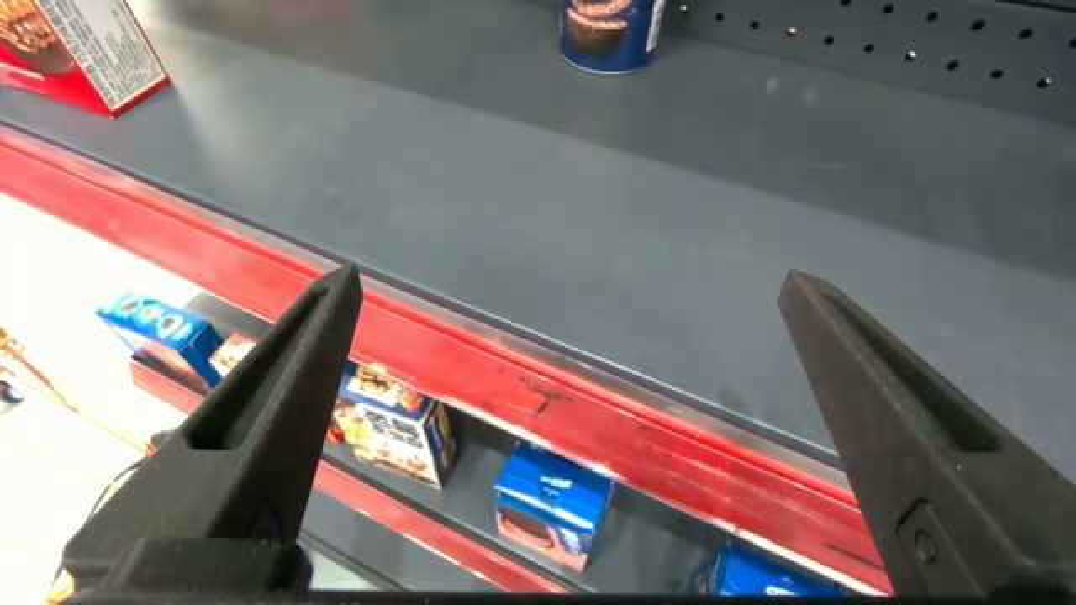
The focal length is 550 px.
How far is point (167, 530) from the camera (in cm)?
6.1
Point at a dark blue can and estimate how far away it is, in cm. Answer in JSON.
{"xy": [611, 27], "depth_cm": 34.8}
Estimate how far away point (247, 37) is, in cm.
38.9
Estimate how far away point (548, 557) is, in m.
0.541
